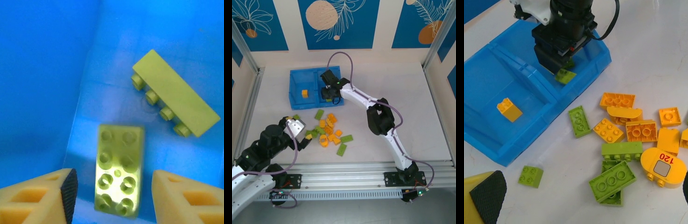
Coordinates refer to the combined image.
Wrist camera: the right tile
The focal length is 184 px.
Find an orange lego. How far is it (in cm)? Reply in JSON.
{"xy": [509, 109], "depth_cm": 39.6}
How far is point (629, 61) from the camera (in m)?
0.426
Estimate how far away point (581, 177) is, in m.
0.312
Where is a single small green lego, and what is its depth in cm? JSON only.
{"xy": [531, 176], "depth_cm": 31.9}
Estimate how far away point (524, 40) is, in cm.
47.7
